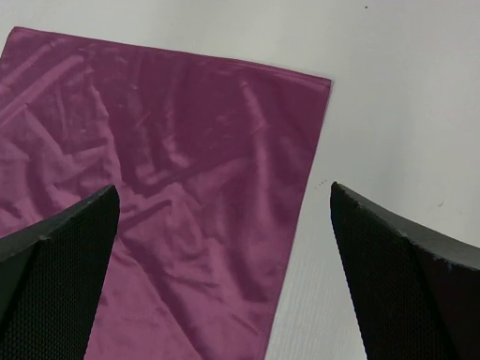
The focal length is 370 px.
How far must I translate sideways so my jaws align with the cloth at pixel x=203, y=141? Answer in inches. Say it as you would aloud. left by one inch
